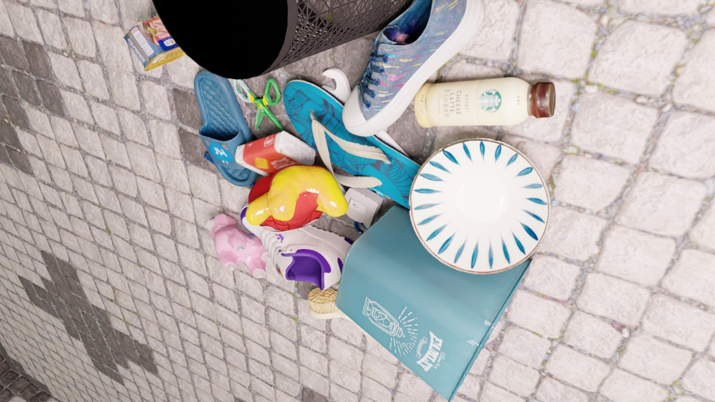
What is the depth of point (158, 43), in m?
0.77
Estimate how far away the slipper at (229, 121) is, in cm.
87.7
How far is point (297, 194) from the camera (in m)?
0.77
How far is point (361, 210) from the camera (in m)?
0.81
